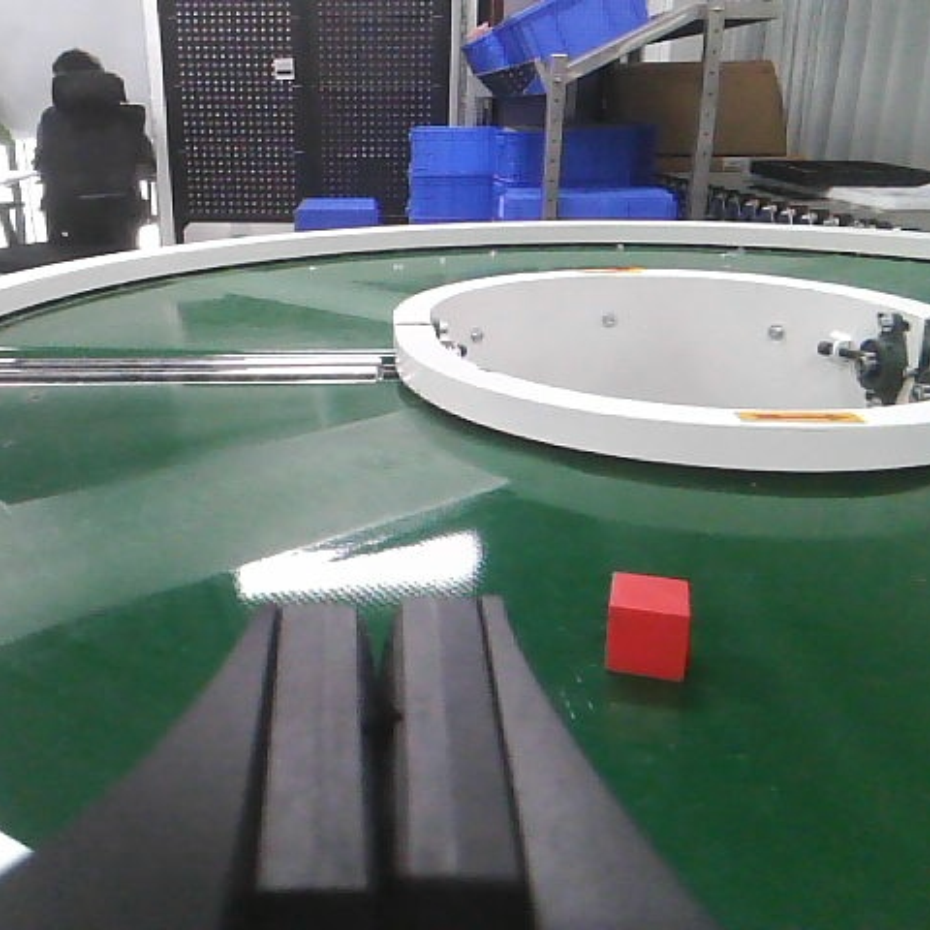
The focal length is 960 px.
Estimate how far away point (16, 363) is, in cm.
96.5
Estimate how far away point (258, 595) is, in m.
0.531
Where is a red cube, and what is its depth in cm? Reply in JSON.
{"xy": [650, 624], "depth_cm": 44.5}
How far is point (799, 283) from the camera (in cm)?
113.9
